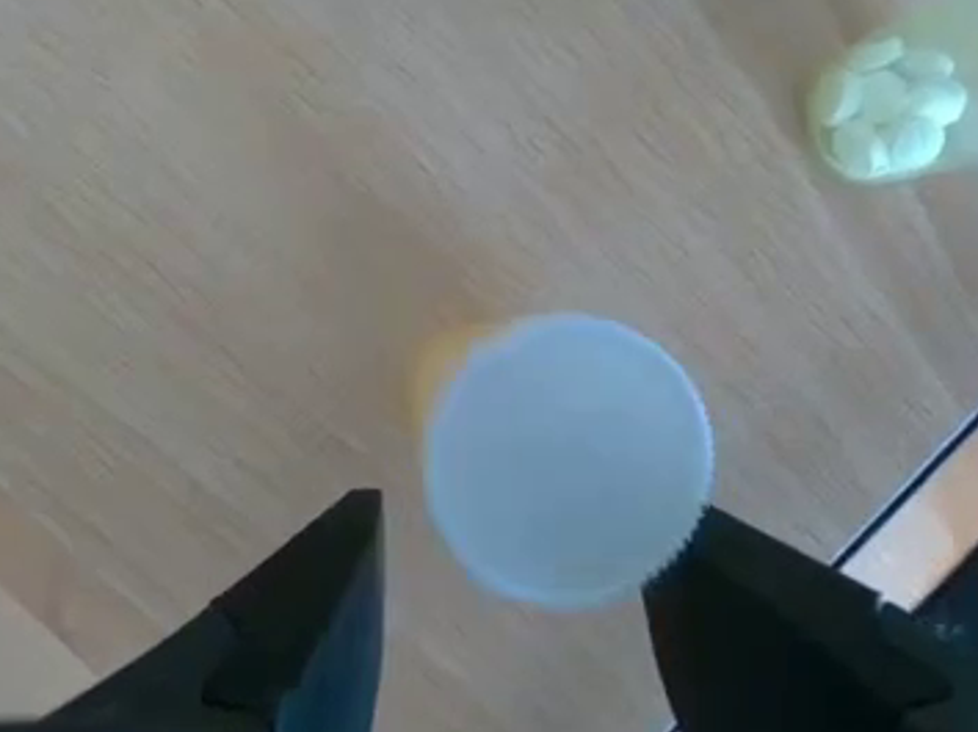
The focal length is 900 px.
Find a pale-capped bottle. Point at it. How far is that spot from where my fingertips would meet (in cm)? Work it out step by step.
Where the fingertips would meet: at (502, 542), depth ≈ 10.9 cm
Pale-capped bottle: at (567, 457), depth ≈ 7.6 cm
Ahead = object depth - fingertip depth = 7.6 - 10.9 = -3.3 cm
Right of the fingertips ≈ 0.2 cm
Down from the fingertips ≈ -1.3 cm
Total distance = sqrt(ahead^2 + right^2 + down^2) = sqrt((-3.3)^2 + 0.2^2 + (-1.3)^2) = 3.6 cm
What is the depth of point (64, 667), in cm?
28.2
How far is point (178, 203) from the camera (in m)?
0.13
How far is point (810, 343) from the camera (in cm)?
13.7
